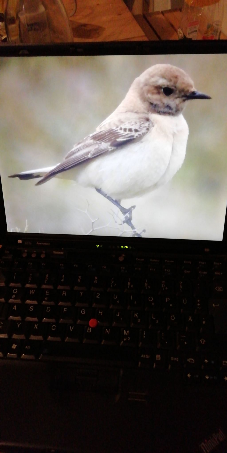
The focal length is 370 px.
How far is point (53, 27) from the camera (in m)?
0.438
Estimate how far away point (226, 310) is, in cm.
38.7
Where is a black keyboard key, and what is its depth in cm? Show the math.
Position in the image: (88, 353)
Opposite edges: (42, 350), (136, 356)
Span in pixels = √((136 - 42)² + (356 - 350)²) = 94 px
Actual span ≈ 9.4 cm
Distance = focal length · actual span / span in pixels = 370 · 9.4 / 94 = 37.0 cm
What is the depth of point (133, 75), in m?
0.386
